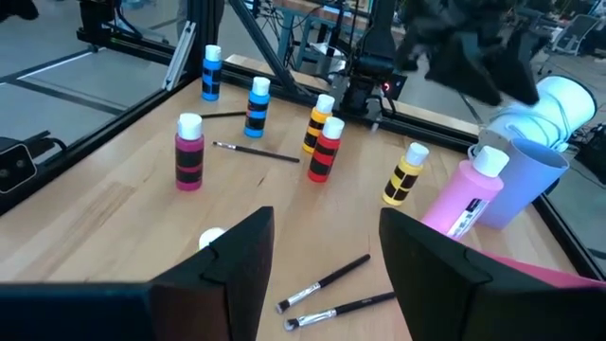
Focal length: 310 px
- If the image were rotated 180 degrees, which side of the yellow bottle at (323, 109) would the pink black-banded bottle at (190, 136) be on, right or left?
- right
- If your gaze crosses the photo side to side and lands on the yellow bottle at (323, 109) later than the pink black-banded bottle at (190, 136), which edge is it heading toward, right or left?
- right
